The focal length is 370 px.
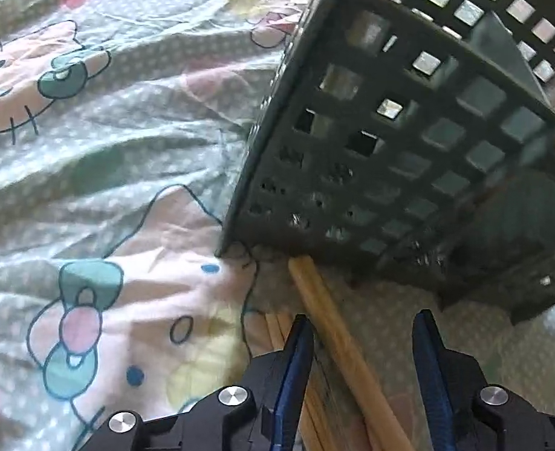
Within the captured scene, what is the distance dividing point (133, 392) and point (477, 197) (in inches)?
4.73

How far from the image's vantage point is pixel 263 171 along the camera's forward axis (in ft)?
0.339

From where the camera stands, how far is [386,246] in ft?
0.428

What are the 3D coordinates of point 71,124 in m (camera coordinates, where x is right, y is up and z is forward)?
(-0.091, 0.042, 0.139)

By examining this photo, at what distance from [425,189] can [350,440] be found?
3.64 inches

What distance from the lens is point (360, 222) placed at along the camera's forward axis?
0.394ft

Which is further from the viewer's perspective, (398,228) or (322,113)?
(398,228)

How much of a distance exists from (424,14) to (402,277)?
0.109m

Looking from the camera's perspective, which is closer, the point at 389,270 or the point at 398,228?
the point at 398,228

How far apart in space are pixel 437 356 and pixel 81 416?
0.352 feet

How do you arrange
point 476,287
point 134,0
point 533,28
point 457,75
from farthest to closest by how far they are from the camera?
point 134,0, point 476,287, point 533,28, point 457,75

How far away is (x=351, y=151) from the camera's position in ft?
0.305

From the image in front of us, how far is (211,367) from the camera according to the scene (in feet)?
0.382

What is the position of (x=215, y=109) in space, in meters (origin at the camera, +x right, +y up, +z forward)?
(-0.030, 0.054, 0.168)

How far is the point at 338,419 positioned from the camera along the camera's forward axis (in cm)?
12.1

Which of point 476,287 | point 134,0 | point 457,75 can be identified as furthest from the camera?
point 134,0

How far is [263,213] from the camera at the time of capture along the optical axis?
12.2cm

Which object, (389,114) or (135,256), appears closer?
(389,114)

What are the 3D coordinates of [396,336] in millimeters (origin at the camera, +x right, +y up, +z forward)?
(49, -47, 146)

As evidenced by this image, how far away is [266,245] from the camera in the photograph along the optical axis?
5.51 inches

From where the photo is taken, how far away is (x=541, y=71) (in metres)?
0.119

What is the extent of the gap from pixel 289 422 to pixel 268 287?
0.064m

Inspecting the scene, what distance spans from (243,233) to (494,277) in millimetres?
103
